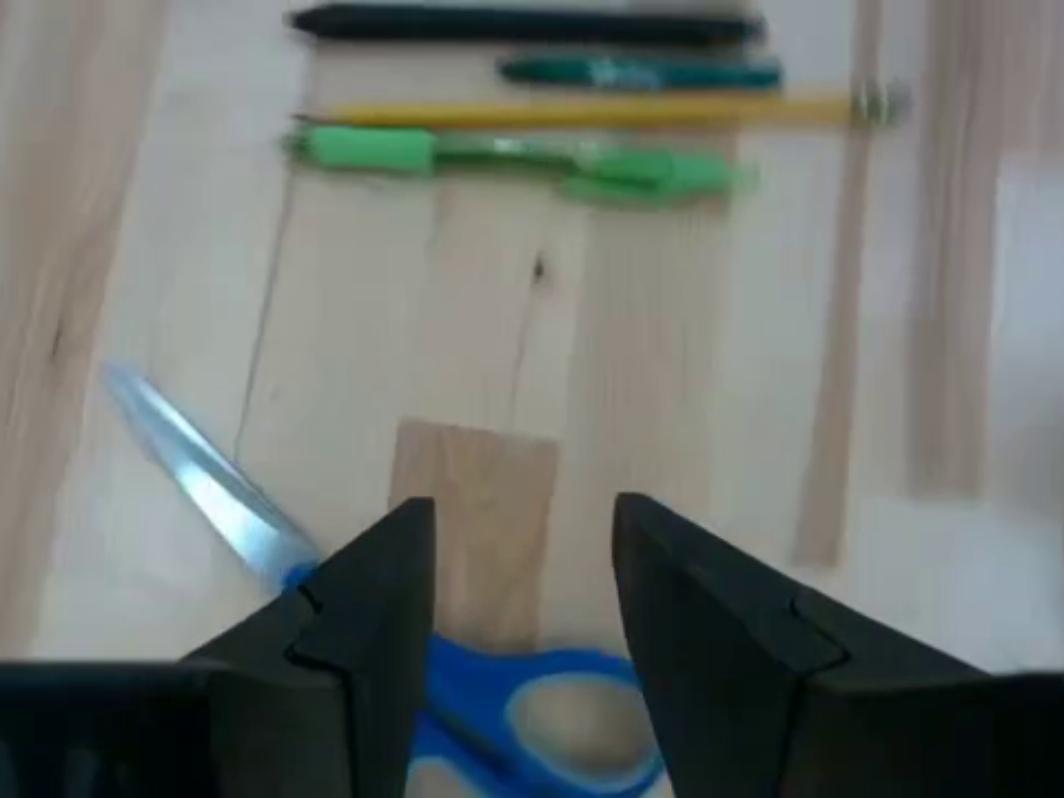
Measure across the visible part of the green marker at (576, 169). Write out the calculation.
Real size ≈ 13.8 cm
Endpoints: (289, 141), (741, 186)
Size in pixels = sqrt((741 - 289)^2 + (186 - 141)^2) = 454 px
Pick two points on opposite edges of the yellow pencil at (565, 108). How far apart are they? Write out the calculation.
Real size ≈ 18.5 cm
Endpoints: (326, 110), (907, 106)
Size in pixels = sqrt((907 - 326)^2 + (110 - 106)^2) = 581 px
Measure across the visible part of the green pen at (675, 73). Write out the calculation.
Real size ≈ 8.8 cm
Endpoints: (499, 73), (781, 73)
Size in pixels = 781 - 499 = 282 px
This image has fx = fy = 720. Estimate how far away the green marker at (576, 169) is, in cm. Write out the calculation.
Depth = focal length * real size / size in pixels = 720 * 13.8 / 454 = 21.9 cm
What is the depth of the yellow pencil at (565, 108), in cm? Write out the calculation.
Depth = focal length * real size / size in pixels = 720 * 18.5 / 581 = 22.9 cm
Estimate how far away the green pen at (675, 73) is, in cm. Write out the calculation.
Depth = focal length * real size / size in pixels = 720 * 8.8 / 282 = 22.5 cm
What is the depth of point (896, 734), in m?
0.047
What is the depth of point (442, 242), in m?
0.211
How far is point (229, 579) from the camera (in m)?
0.196
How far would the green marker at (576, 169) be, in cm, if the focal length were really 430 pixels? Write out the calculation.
Depth = focal length * real size / size in pixels = 430 * 13.8 / 454 = 13.1 cm
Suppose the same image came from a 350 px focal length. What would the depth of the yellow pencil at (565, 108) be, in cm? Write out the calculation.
Depth = focal length * real size / size in pixels = 350 * 18.5 / 581 = 11.1 cm
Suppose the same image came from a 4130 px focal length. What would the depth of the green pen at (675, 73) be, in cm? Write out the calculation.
Depth = focal length * real size / size in pixels = 4130 * 8.8 / 282 = 128.9 cm
